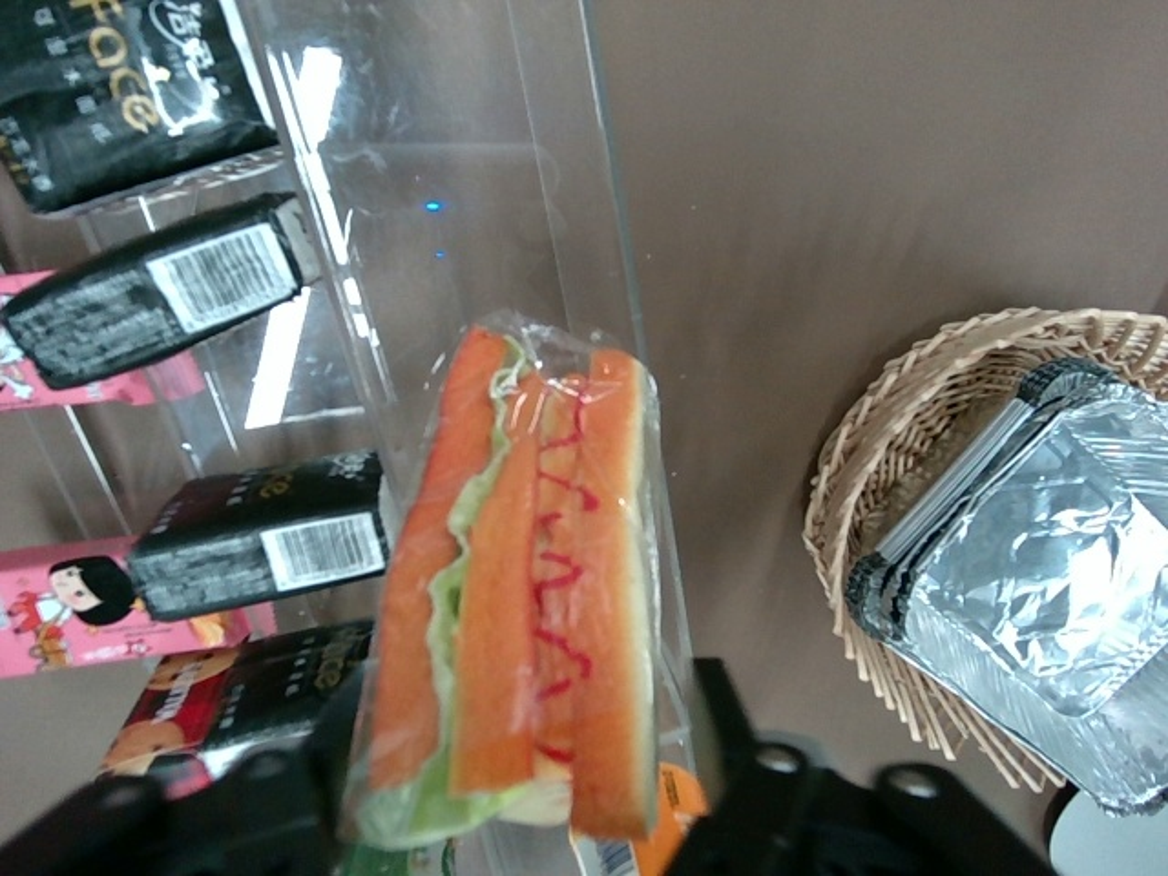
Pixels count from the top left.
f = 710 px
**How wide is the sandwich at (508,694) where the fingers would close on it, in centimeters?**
Close to 5.1 cm.

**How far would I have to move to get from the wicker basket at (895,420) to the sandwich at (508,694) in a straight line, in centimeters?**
Close to 25.7 cm.

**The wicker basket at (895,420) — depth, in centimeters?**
It's about 31.4 cm away.

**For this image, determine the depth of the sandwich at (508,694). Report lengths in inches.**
About 4.4 in.

